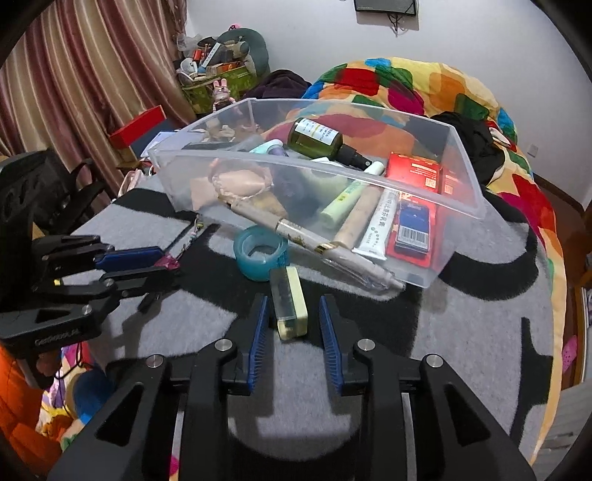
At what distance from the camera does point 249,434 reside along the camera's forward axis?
87 millimetres

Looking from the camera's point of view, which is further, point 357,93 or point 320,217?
point 357,93

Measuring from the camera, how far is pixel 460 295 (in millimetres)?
129

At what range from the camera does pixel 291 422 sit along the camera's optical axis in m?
0.091

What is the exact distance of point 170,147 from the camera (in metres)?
0.186

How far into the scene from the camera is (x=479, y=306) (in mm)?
120

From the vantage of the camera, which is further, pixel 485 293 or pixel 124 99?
pixel 124 99

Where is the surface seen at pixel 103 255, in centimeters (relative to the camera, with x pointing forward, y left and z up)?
(13.2, 14.5, -0.8)

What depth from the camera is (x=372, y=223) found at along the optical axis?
0.393 ft

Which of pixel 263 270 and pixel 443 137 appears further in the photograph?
pixel 443 137

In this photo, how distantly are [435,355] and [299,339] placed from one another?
0.078 m

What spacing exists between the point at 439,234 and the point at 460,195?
44mm

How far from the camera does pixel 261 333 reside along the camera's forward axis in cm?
9.1

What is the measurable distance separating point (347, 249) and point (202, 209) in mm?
141

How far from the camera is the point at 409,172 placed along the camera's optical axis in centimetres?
19.2

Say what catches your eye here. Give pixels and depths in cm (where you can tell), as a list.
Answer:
- white tube (381, 225): 11.8 cm
- blue-and-red pack (413, 229): 10.9 cm
- yellow-green block (289, 307): 11.6 cm
- teal tape roll (261, 255)

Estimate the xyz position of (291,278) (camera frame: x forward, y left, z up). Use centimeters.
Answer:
(12.6, 0.0, -1.8)

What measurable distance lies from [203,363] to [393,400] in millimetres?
61
